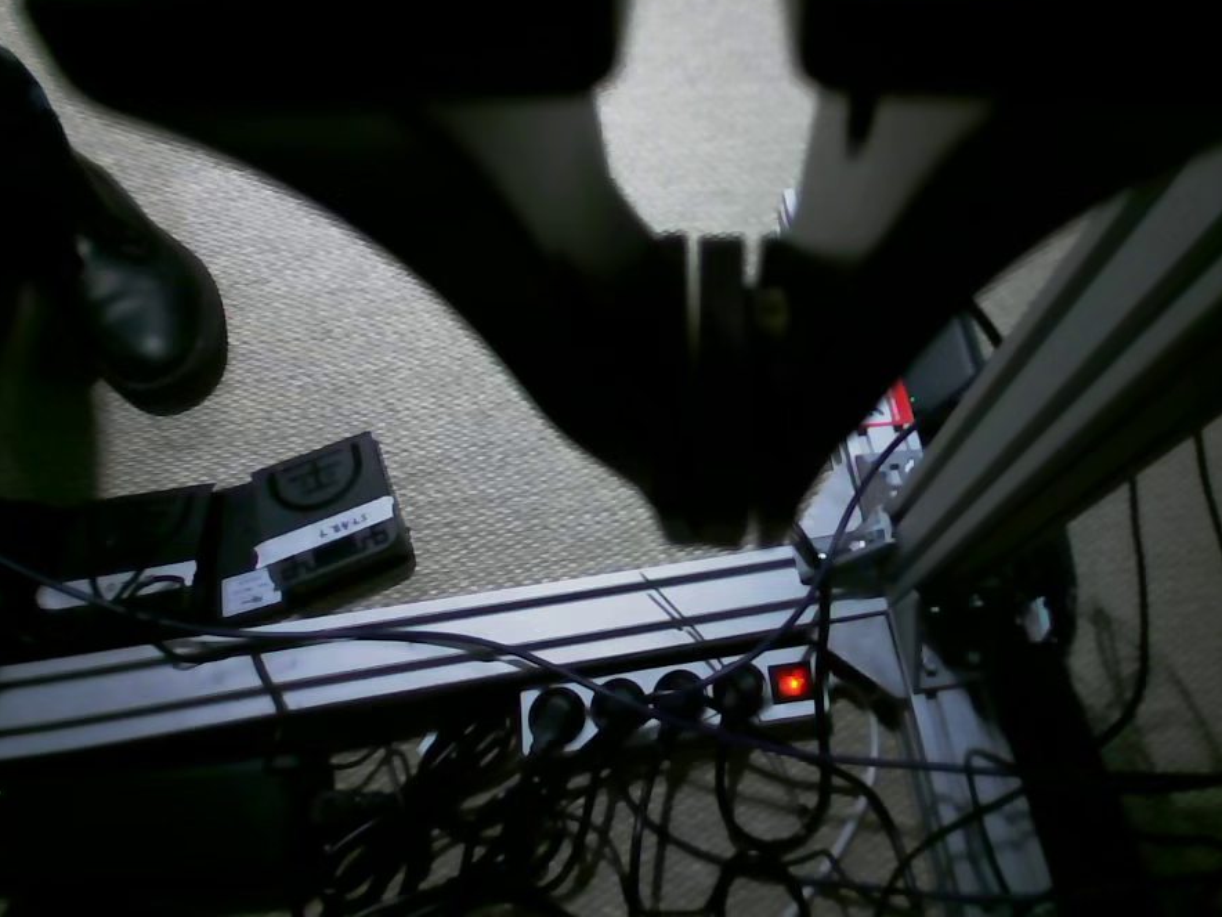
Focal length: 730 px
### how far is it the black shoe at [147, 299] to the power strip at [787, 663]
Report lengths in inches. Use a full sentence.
The 3D distance between the black shoe at [147, 299] and the power strip at [787, 663] comes to 23.0 inches.

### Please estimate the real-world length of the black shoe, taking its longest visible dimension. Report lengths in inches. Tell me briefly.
At its longest, the black shoe measures roughly 8.8 inches.

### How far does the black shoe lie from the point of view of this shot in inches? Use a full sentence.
The estimated depth of the black shoe from the camera is 23.7 inches.

